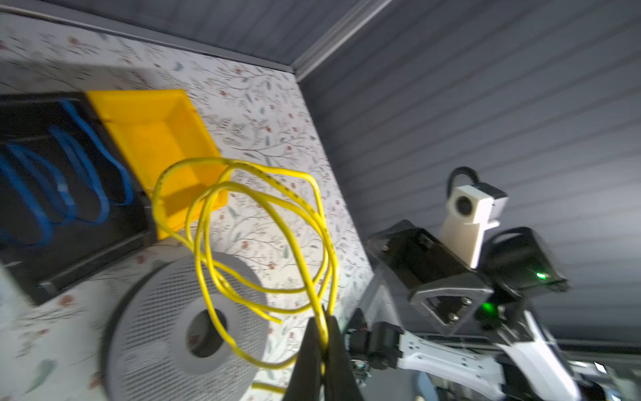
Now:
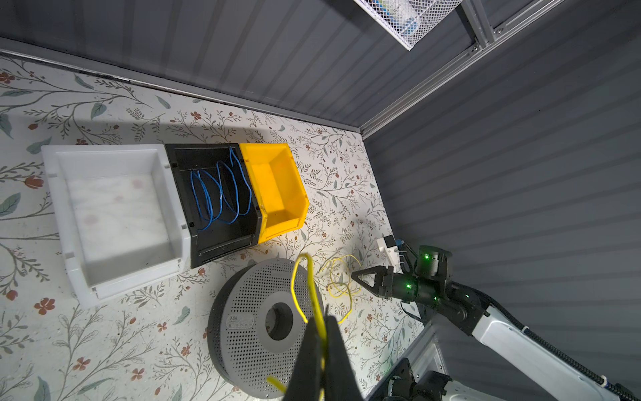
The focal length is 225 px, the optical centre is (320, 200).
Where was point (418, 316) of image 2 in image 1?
[367, 265]
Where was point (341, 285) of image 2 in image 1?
[286, 257]
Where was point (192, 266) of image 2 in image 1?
[38, 301]
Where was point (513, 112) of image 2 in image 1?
[455, 42]
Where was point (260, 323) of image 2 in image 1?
[178, 346]
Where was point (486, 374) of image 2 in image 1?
hidden
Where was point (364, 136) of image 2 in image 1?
[298, 77]
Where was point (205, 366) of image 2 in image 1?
out of view
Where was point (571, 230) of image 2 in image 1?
[500, 166]
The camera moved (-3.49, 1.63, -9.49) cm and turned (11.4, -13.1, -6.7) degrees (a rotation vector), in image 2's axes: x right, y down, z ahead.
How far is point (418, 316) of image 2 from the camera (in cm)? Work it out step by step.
Same point in image 1: (367, 265)
Lens distortion: small, but non-square pixels can throw off triangulation
Depth by eye ≈ 76.8 cm
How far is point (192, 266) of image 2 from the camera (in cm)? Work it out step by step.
Same point in image 1: (38, 301)
Lens distortion: small, but non-square pixels can throw off triangulation
Depth by eye ≈ 35.4 cm
